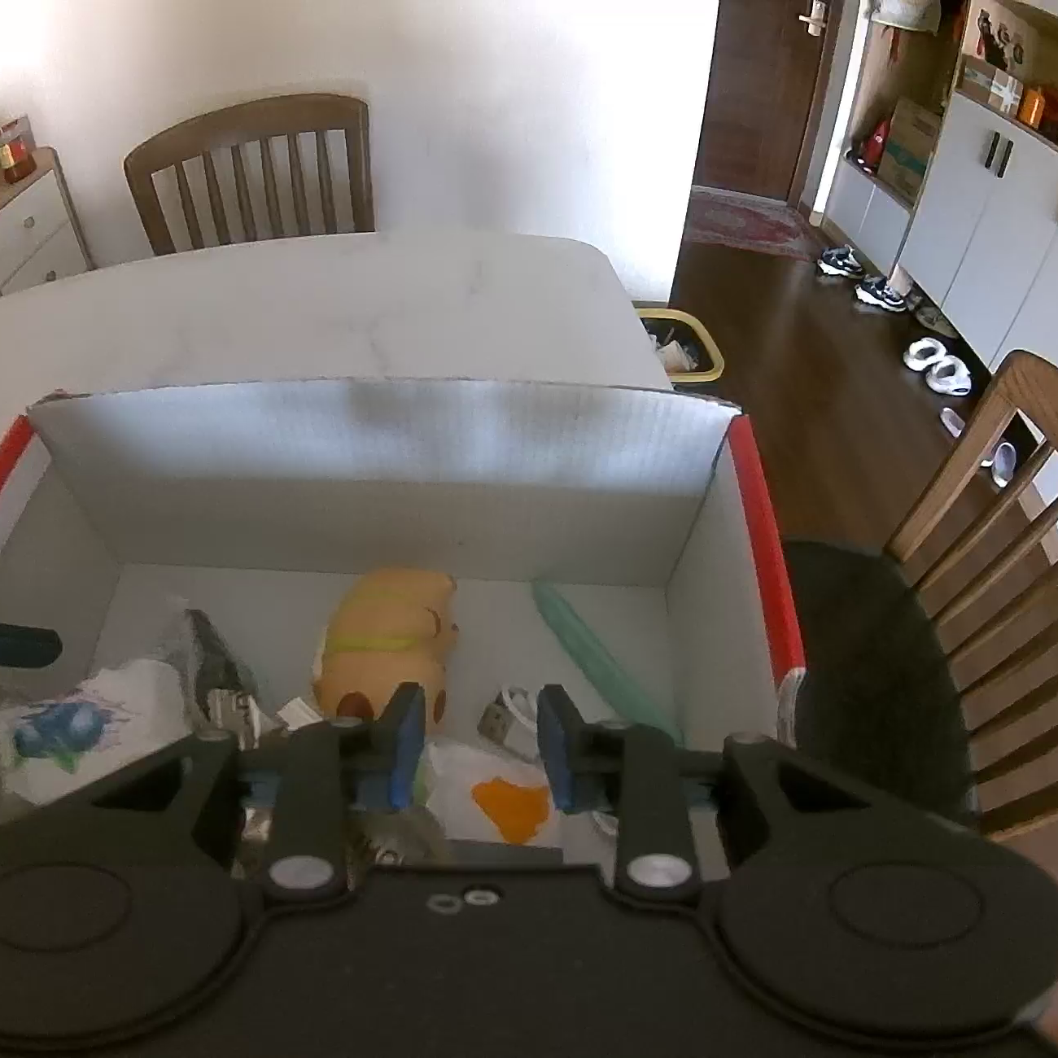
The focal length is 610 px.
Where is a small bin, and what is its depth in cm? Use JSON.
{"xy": [666, 325], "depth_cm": 123.3}
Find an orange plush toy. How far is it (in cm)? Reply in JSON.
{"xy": [390, 633], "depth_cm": 20.5}
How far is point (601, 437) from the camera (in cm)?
20.2
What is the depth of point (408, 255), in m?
0.455
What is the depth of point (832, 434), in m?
1.450
